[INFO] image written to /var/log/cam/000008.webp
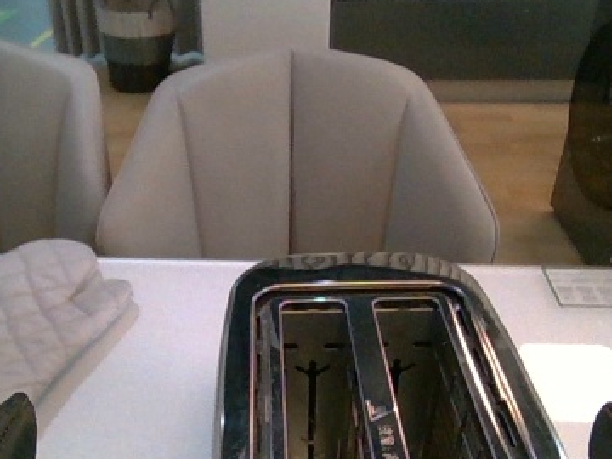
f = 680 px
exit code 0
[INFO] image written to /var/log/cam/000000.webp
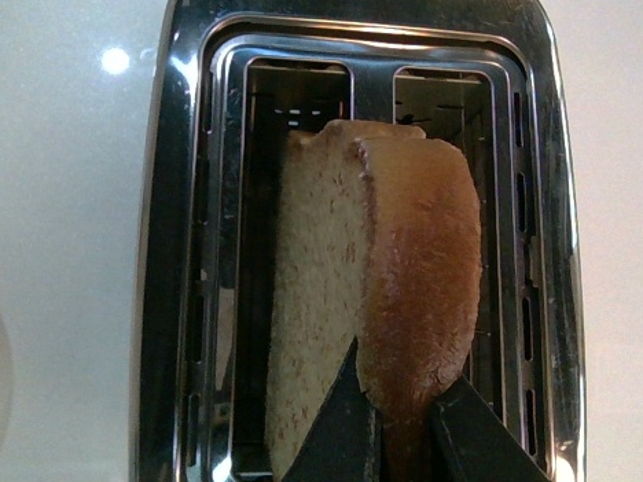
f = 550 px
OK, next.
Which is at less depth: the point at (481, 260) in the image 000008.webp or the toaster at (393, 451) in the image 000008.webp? toaster at (393, 451) in the image 000008.webp
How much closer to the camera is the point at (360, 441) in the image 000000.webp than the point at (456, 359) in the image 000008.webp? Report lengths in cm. 30.8
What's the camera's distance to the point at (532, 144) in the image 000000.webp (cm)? 20.7
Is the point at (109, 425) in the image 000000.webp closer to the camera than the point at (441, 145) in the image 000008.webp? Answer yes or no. Yes.
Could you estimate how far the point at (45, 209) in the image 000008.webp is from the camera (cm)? 96.1
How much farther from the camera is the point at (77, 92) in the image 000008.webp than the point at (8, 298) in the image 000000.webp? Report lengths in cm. 56.1
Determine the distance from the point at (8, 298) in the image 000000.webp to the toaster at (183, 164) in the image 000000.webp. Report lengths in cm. 23.2
